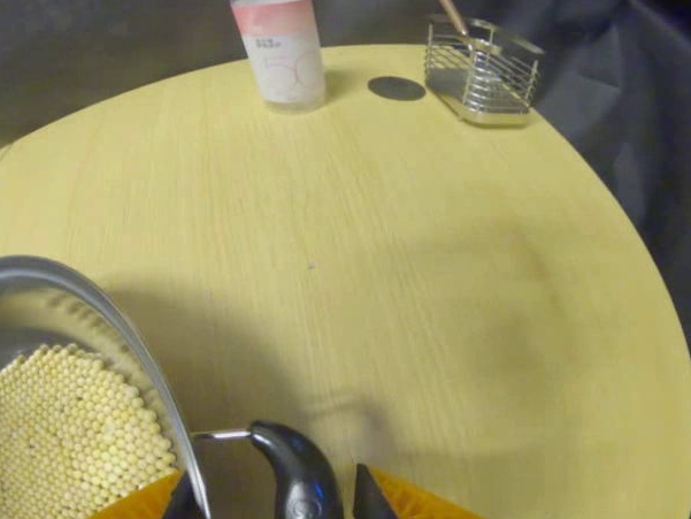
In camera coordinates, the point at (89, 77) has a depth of 0.33 m.
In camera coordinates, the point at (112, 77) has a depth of 0.35 m.
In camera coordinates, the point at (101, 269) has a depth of 0.22 m.
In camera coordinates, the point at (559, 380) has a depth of 0.18 m.
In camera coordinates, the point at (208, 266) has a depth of 0.22 m.
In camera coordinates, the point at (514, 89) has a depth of 0.28 m.
